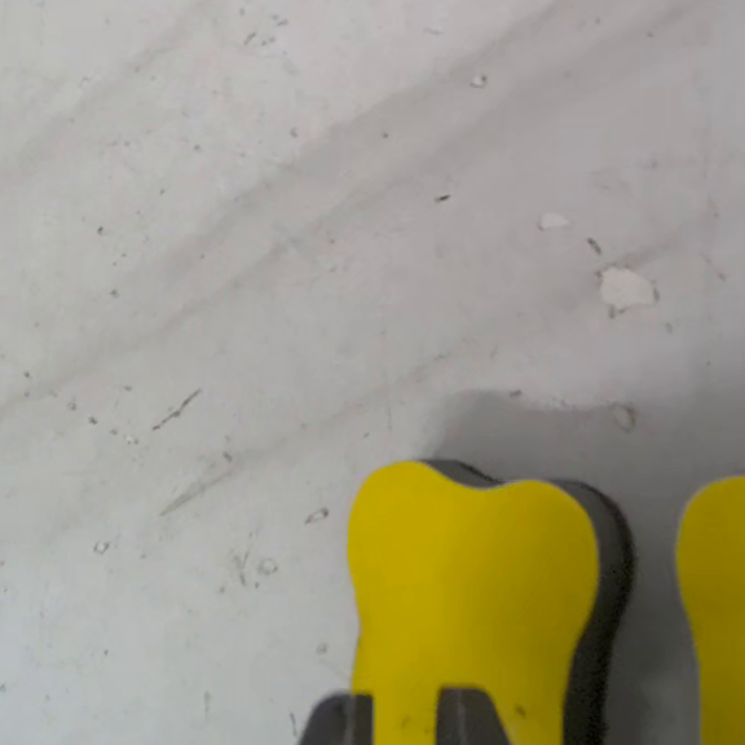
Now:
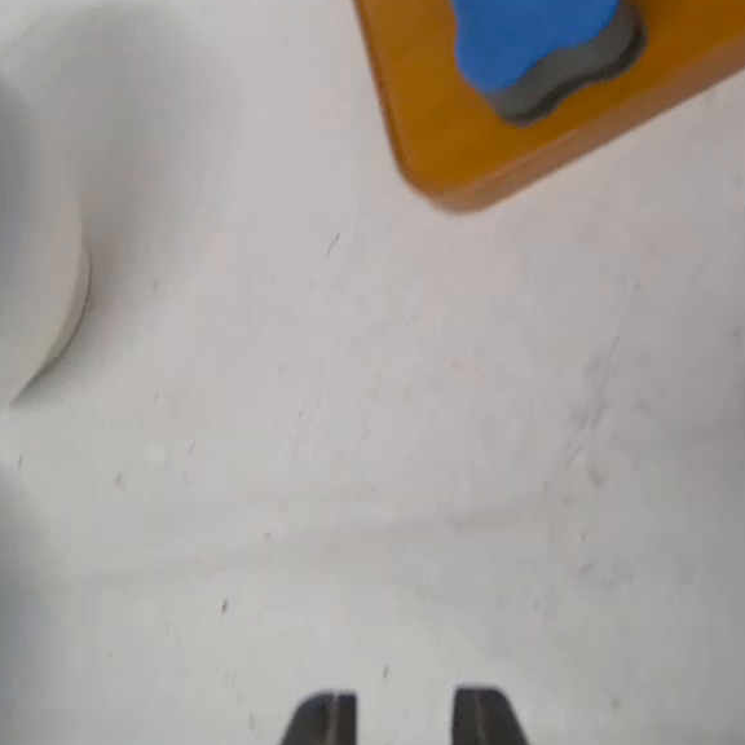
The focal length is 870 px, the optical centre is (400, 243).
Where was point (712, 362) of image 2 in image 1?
out of view
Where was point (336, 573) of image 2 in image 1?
[40, 174]
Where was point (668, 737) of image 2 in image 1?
[340, 132]
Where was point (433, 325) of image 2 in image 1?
out of view
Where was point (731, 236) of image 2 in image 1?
out of view
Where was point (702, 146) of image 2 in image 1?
out of view
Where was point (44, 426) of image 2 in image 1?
out of view
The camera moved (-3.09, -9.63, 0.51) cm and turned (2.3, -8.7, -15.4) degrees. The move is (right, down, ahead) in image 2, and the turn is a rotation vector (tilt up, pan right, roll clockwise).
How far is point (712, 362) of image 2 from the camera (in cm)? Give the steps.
Same point in image 1: out of view, so can't triangulate
Estimated depth ~ 17.4 cm
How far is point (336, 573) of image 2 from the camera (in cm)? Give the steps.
Same point in image 1: (40, 174)
Lens distortion: small, but non-square pixels can throw off triangulation
Estimated depth ~ 20.5 cm
